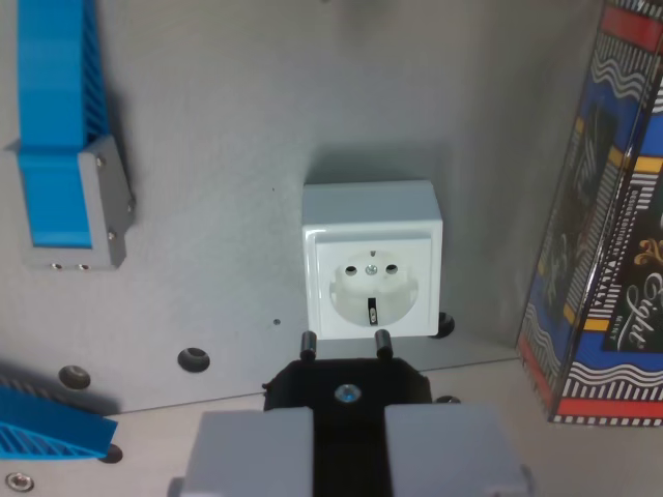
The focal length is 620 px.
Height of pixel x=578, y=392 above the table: 2.4 inches
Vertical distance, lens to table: 11.3 inches
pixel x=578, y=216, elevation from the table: 1.3 inches
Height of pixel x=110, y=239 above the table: 1.5 inches
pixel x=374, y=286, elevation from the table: 1.3 inches
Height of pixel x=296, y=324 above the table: 0.0 inches
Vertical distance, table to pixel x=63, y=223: 1.5 inches
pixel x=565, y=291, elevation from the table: 1.7 inches
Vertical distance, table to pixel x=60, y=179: 1.5 inches
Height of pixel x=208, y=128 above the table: 0.0 inches
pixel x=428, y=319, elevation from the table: 1.9 inches
